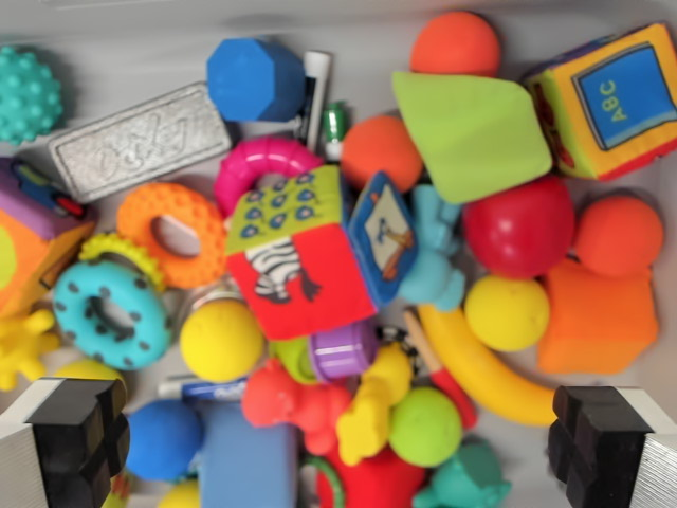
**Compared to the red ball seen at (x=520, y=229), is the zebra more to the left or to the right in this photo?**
left

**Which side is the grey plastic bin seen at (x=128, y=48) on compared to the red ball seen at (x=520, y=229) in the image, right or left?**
left

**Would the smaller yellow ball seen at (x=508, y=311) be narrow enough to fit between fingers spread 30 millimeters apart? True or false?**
false

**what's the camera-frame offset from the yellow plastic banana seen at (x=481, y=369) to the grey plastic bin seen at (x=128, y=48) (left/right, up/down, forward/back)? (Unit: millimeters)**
left 267, up 243 and back 40

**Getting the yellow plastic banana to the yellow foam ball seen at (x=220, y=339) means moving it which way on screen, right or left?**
left

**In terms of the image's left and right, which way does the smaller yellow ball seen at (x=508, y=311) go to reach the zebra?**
left

